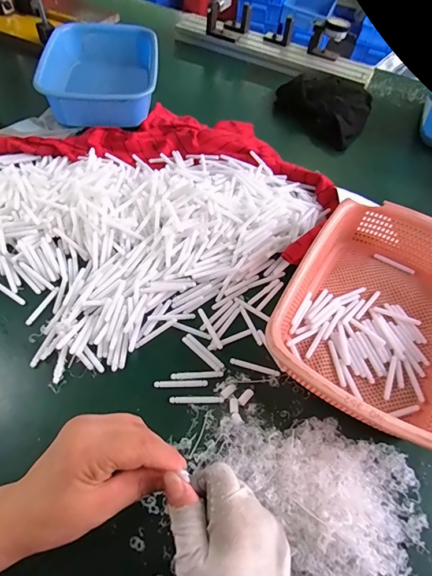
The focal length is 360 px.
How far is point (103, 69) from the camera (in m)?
0.676
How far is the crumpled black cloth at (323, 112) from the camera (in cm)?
75.1
